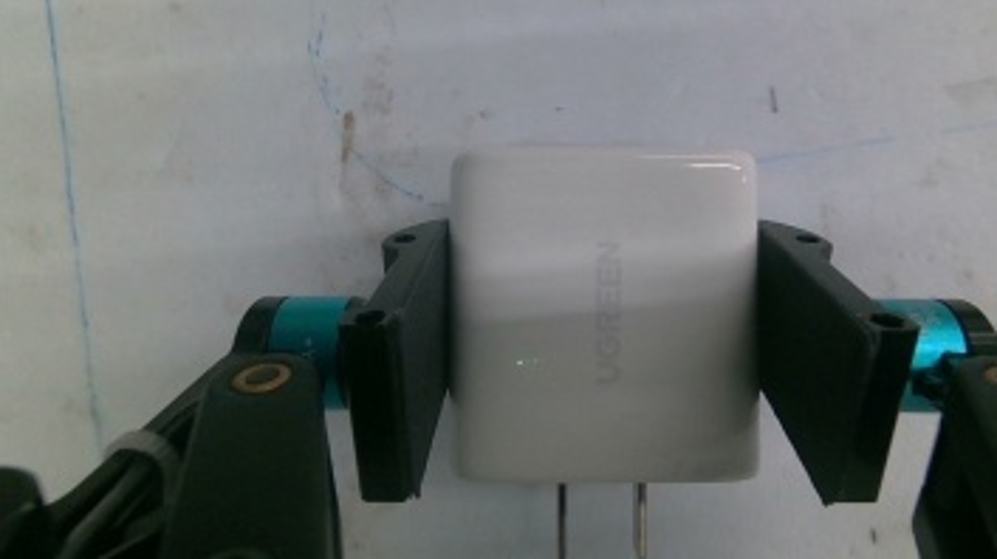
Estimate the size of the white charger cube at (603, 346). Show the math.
Physical size ≈ 5.0 cm
Edges: (603, 151), (603, 481)
Apparent size = 481 − 151 = 330 px
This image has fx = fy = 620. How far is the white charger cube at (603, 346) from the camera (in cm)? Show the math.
Depth = focal length × physical size ÷ apparent size = 620 × 5.0 ÷ 330 = 9.4 cm
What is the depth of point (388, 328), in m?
0.072
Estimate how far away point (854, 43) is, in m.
0.126
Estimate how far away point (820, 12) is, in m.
0.126
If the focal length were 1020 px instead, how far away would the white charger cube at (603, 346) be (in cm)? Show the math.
Depth = focal length × physical size ÷ apparent size = 1020 × 5.0 ÷ 330 = 15.5 cm
